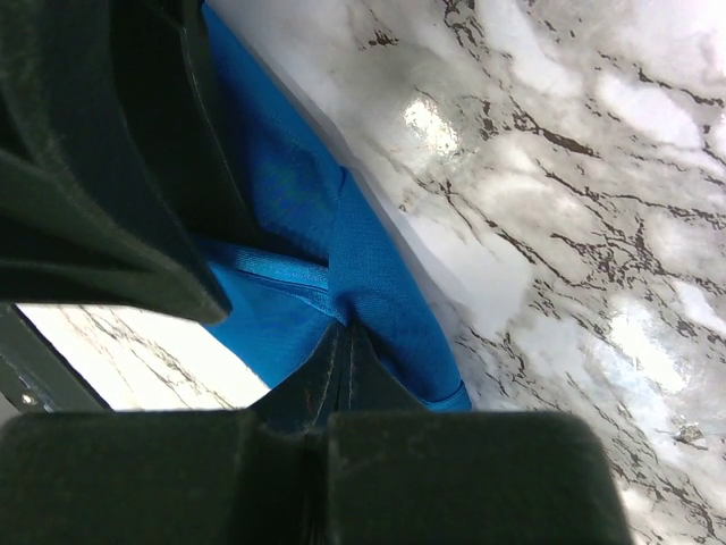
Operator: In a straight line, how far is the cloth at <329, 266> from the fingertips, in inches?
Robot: 1.0 in
